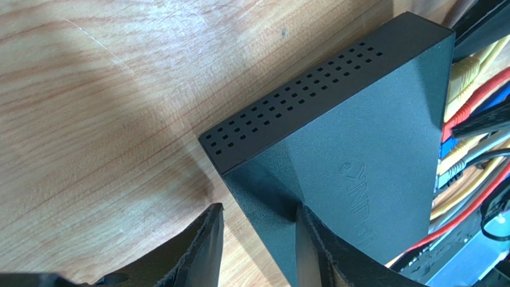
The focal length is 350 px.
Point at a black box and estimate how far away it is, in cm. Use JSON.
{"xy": [329, 146], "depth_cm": 13.3}
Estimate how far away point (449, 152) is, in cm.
20.2
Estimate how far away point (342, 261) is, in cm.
8.6
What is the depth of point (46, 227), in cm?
11.6
